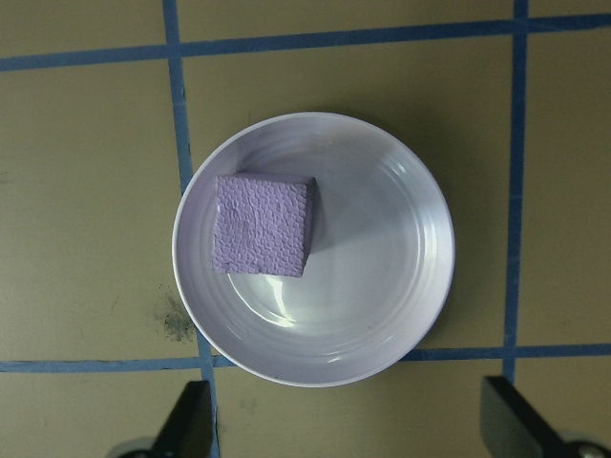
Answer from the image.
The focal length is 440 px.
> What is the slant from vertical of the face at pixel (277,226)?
89°
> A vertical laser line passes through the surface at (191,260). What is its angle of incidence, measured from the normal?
35°
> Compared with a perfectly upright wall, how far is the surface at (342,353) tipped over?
53°
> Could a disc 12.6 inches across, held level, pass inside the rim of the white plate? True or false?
False
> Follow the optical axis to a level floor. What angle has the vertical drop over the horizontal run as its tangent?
78°
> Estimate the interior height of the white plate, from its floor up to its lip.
0.9 inches
